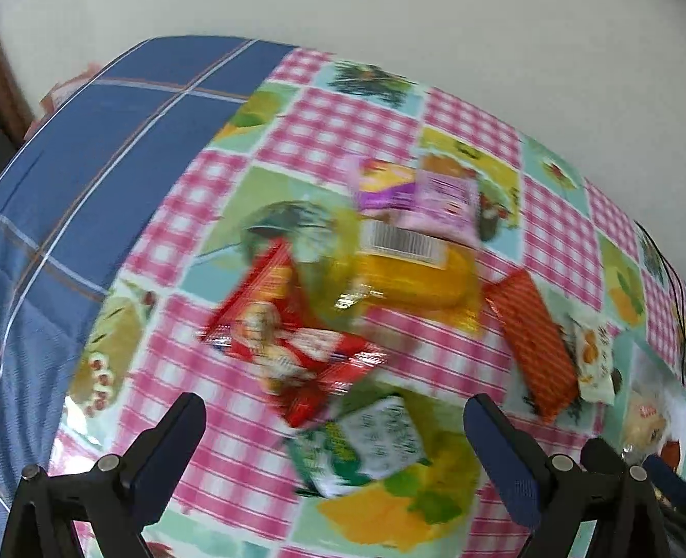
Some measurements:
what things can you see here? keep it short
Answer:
several colourful snack packets, a patterned tablecloth, a blue striped cloth, gripper fingers
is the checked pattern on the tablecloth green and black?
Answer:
no, it's pink and white
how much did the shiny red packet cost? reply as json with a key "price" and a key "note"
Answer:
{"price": null, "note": "can't tell the price from a photo"}
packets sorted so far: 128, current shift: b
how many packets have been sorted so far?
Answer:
128 packets
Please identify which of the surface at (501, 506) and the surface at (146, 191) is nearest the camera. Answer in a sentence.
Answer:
When the surface at (501, 506) and the surface at (146, 191) are compared by distance to the camera, the closer is the surface at (501, 506).
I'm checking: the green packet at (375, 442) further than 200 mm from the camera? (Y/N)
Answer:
N
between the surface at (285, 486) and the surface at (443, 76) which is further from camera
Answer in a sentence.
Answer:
Of the surface at (285, 486) and the surface at (443, 76), the more remote from the camera is the surface at (443, 76).
